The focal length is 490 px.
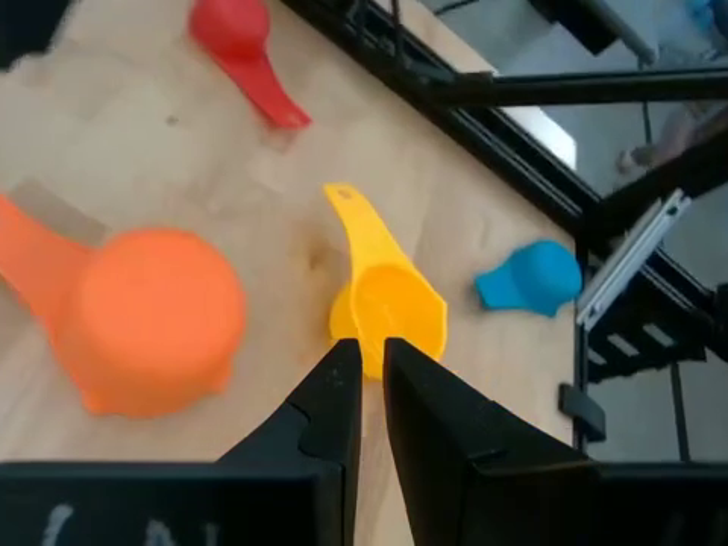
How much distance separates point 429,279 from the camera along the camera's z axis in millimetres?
390

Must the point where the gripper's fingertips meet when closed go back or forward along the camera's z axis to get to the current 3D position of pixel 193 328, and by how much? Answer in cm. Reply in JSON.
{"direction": "forward", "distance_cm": 10.0}

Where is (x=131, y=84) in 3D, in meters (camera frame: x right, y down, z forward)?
(-0.151, -0.122, 0.306)

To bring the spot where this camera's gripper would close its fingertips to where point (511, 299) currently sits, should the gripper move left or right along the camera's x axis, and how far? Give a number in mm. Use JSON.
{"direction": "right", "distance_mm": 123}

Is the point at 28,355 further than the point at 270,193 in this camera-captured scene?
No

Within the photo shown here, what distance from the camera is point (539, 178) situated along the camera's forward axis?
1.708ft

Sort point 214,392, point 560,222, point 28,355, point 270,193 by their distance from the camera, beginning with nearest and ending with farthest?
point 28,355
point 214,392
point 270,193
point 560,222

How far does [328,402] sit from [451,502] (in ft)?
0.07

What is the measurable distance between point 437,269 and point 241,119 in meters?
0.19

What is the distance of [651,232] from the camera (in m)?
0.48

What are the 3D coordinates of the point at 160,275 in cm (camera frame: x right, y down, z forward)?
(-9.0, 0.1, 21.0)

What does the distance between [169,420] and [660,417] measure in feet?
7.55

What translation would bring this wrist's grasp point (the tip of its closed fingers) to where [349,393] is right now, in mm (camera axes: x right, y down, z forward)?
(-4, -1, -34)

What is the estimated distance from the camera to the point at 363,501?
28.0 cm

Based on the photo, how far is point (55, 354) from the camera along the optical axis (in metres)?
0.22

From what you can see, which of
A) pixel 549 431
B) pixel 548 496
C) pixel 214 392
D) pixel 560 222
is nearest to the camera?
pixel 548 496

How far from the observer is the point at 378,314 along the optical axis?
0.31 m

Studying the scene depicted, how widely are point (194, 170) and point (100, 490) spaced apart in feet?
0.98

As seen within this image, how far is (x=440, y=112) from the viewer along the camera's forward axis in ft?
1.56

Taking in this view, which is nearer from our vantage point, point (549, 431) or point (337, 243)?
point (337, 243)

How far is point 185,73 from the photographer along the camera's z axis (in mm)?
336

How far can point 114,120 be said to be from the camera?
288 millimetres

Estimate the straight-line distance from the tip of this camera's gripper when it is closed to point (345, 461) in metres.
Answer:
0.05

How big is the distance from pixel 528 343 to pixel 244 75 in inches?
12.42

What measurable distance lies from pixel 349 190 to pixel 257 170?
6.6 cm

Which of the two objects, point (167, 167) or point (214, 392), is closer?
point (214, 392)

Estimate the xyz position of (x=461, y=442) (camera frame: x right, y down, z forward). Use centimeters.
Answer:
(1.2, 2.1, 6.3)
